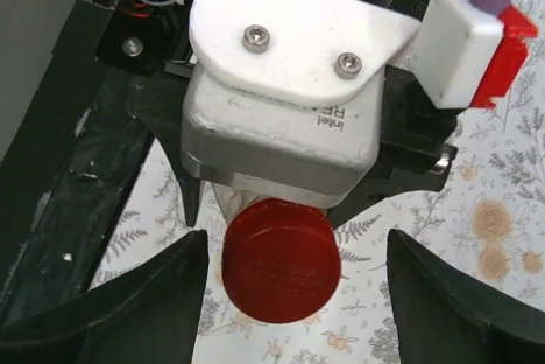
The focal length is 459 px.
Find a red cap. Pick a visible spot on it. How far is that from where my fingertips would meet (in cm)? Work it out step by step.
Where the fingertips would meet: pixel (296, 241), depth ~ 14.9 cm
Red cap: pixel (279, 263), depth ~ 14.2 cm
Ahead = object depth - fingertip depth = 14.2 - 14.9 = -0.7 cm
Right of the fingertips ~ -0.5 cm
Down from the fingertips ~ 0.6 cm
Straight-line distance = sqrt(ahead**2 + right**2 + down**2) = sqrt((-0.7)**2 + (-0.5)**2 + 0.6**2) = 1.0 cm
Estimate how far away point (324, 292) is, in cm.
14.9
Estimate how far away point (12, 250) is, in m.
0.42
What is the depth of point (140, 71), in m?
0.46
